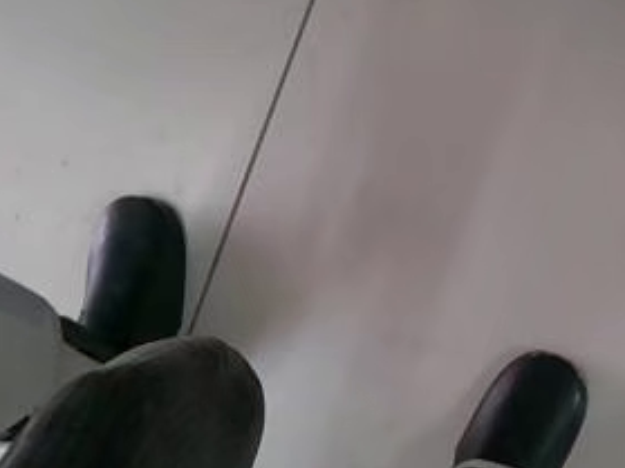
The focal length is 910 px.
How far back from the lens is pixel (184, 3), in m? 0.674 meters
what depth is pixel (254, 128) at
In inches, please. 25.9 inches
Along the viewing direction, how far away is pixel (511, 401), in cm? 58.9 centimeters
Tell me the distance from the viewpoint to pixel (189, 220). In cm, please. 66.8 centimeters
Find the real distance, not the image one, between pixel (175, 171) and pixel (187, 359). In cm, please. 58.9 centimeters
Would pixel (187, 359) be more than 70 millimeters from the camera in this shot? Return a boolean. true
